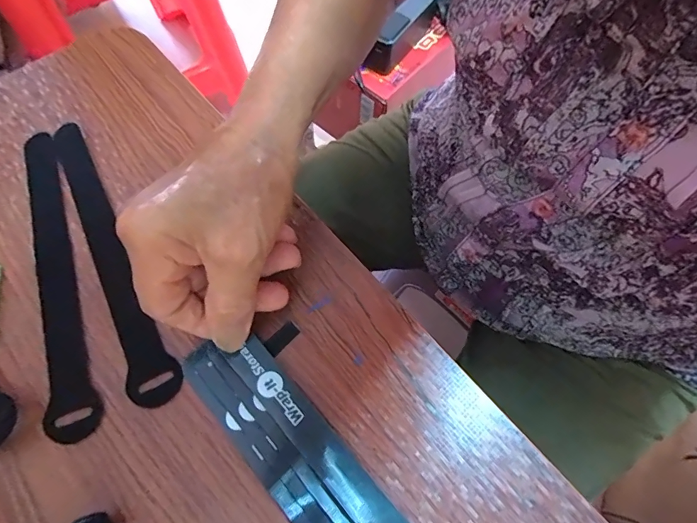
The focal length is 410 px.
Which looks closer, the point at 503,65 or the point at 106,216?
the point at 503,65

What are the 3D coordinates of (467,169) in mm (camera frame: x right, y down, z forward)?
(85, -66, 293)

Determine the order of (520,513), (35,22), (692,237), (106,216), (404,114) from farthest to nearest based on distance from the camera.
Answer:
(35,22) > (404,114) > (106,216) > (520,513) > (692,237)

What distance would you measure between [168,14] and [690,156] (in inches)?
48.56

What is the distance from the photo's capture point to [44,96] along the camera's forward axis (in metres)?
0.293

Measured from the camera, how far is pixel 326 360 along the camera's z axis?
0.227 meters

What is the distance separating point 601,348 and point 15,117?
449 millimetres

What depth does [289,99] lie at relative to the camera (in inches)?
7.77

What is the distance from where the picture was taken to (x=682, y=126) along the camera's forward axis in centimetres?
17.0

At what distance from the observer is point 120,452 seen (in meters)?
0.204

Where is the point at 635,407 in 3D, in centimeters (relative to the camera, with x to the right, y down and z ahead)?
(21.3, 10.8, 30.2)

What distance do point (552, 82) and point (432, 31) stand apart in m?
0.452

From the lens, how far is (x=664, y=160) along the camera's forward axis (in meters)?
0.178

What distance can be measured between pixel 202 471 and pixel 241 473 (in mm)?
19

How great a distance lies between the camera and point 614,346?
0.291 m

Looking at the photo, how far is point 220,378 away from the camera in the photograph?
0.708 ft

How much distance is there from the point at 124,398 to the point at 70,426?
0.028m

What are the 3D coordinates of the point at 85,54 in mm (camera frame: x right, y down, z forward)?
(-198, -155, 306)

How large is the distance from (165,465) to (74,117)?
242mm

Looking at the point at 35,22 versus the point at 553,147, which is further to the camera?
the point at 35,22

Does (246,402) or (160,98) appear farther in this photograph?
(160,98)

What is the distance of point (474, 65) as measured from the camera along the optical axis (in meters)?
0.229

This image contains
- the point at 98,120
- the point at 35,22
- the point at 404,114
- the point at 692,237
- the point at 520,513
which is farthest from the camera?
the point at 35,22
